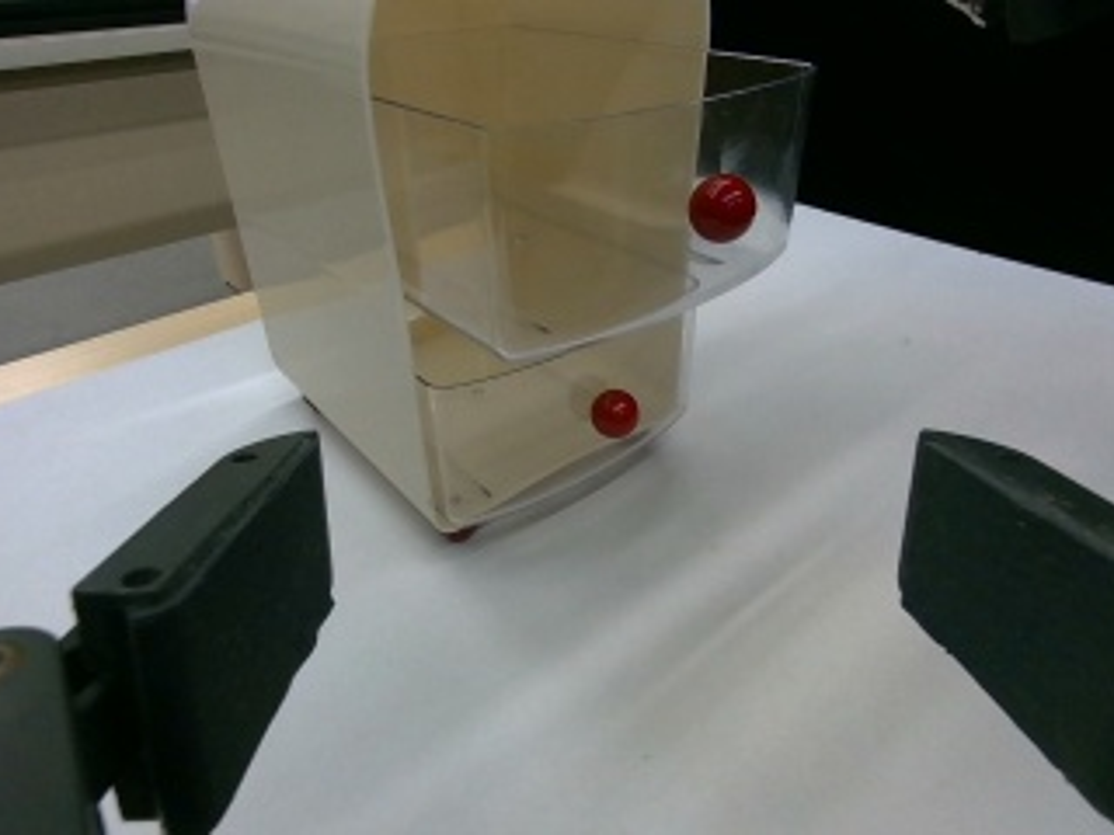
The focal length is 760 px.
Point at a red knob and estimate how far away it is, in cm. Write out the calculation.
Position in the image: (722, 207)
Endpoints: (691, 208), (757, 208)
Span in the image = 757 - 691 = 66 px
True span ~ 1.7 cm
Depth = focal length * true span / span in the image = 760 * 1.7 / 66 = 19.6 cm
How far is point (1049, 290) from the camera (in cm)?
47.2
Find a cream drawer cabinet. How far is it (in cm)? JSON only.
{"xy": [325, 224], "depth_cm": 24.5}
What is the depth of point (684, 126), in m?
0.185
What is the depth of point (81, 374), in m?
0.448
